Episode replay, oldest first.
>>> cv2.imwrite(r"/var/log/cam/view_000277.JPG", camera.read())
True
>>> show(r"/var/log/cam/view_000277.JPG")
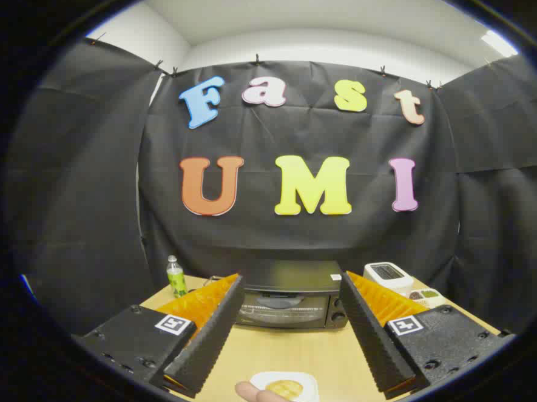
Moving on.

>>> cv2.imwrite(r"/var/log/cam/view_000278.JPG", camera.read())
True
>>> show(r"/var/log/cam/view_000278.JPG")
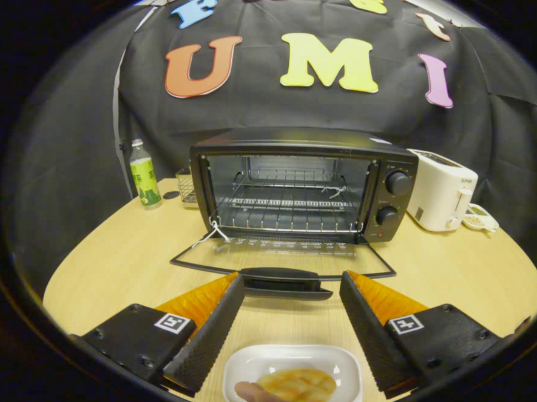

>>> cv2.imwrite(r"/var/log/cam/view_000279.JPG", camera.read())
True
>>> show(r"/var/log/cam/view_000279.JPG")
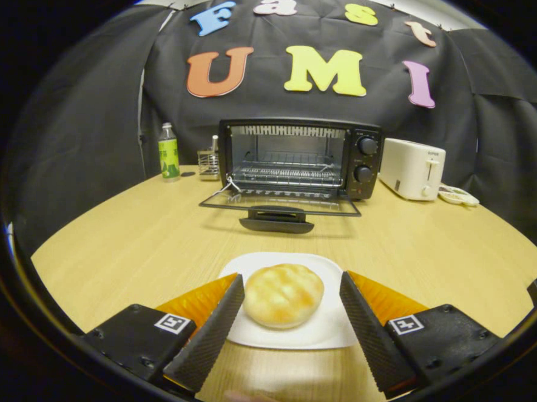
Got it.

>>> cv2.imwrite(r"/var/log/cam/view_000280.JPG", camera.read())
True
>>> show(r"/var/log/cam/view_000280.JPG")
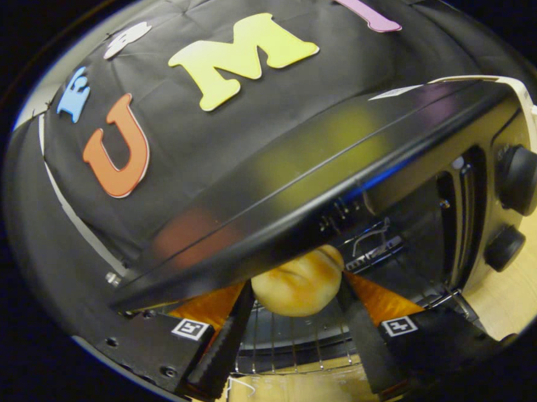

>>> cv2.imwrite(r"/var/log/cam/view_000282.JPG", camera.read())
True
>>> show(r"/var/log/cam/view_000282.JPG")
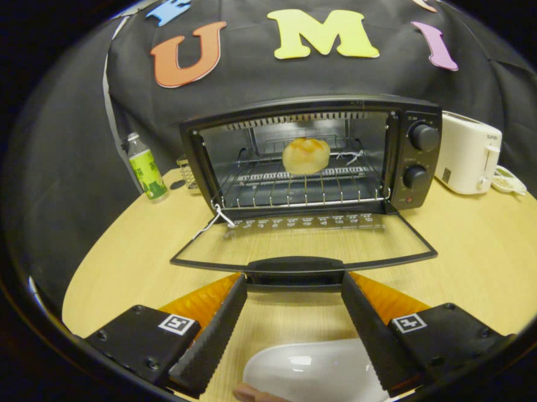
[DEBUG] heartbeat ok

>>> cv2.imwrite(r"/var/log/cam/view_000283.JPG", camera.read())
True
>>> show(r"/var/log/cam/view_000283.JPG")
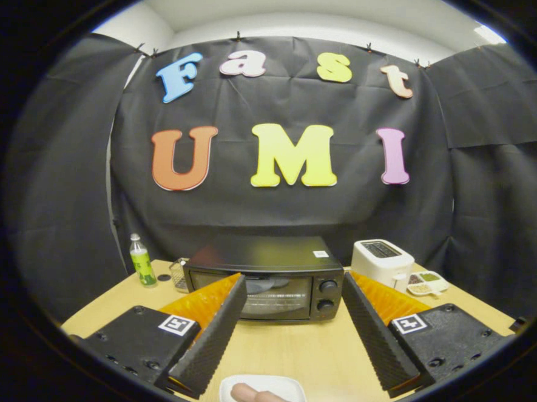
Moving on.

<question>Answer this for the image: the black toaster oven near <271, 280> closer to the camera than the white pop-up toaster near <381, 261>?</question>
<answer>Yes.</answer>
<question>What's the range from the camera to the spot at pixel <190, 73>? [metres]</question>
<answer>0.791 m.</answer>
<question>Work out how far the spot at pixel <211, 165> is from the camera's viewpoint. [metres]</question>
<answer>0.768 m.</answer>
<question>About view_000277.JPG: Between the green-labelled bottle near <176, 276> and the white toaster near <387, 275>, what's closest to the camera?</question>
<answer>The white toaster.</answer>
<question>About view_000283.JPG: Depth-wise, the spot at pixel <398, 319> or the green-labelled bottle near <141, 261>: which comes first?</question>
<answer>The spot at pixel <398, 319>.</answer>
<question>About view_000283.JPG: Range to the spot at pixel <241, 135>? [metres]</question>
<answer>0.793 m.</answer>
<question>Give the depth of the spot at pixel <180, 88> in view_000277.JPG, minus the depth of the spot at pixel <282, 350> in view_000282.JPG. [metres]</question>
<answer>0.840 m.</answer>
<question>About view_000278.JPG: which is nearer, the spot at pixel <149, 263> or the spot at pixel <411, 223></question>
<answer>The spot at pixel <149, 263>.</answer>
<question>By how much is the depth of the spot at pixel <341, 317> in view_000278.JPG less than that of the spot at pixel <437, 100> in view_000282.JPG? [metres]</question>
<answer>0.213 m.</answer>
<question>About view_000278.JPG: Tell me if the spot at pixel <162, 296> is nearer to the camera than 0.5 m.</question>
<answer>Yes.</answer>
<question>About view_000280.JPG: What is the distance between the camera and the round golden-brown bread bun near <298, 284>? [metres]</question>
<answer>0.110 m.</answer>
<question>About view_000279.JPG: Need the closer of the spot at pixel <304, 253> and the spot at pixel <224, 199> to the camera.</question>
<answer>The spot at pixel <304, 253>.</answer>
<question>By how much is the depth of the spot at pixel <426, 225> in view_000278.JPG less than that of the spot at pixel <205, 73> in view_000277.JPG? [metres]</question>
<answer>0.654 m.</answer>
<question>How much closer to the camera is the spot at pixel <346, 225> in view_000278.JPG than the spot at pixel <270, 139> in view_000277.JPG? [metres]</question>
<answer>0.609 m.</answer>
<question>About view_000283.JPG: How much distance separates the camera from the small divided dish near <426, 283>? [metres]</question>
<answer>0.433 m.</answer>
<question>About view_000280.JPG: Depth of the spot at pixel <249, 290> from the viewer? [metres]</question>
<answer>0.124 m.</answer>
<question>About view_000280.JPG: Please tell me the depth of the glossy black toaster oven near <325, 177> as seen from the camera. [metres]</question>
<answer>0.054 m.</answer>
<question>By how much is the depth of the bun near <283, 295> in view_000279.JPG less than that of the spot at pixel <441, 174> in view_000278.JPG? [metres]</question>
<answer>0.133 m.</answer>
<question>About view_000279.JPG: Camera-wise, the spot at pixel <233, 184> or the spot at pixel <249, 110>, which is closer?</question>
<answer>The spot at pixel <233, 184>.</answer>
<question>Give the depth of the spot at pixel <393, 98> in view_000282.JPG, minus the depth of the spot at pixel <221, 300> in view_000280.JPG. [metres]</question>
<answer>0.066 m.</answer>
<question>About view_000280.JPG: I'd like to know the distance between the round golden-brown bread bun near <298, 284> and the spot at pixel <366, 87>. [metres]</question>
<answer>0.480 m.</answer>
